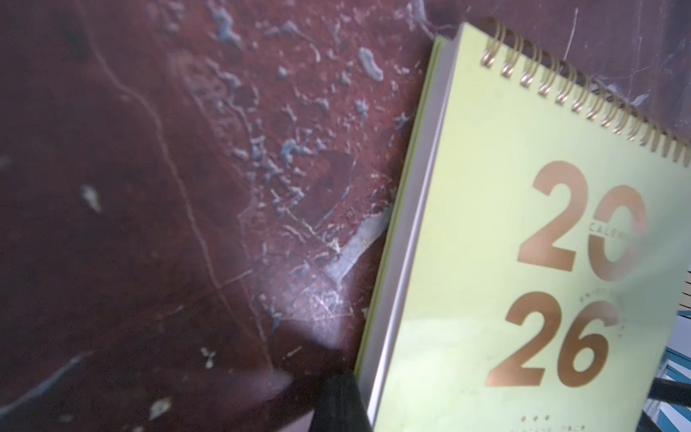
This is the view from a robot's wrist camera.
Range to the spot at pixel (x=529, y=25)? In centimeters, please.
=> ~12 cm
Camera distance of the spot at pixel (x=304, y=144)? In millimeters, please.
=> ~77 mm
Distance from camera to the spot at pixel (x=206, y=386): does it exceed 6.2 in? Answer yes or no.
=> No
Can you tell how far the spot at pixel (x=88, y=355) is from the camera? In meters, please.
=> ~0.06 m
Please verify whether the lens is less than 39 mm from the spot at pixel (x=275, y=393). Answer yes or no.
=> No
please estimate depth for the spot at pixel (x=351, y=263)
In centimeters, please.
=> ~9 cm
